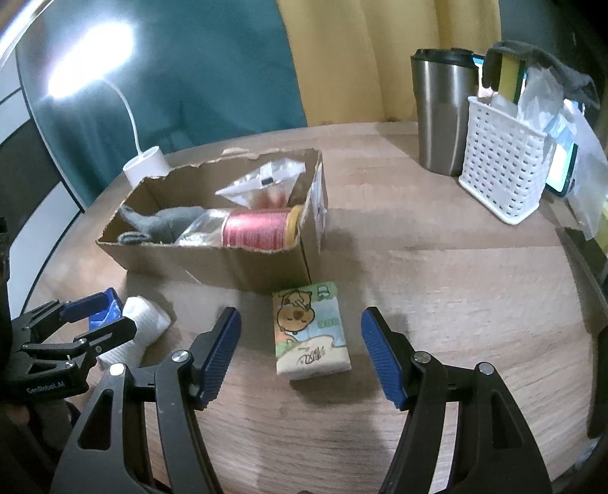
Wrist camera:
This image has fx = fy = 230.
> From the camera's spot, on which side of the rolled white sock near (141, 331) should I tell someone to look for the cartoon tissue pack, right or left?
right
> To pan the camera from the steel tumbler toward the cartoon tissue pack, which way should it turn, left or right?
left
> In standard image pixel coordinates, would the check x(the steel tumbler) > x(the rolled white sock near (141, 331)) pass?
yes
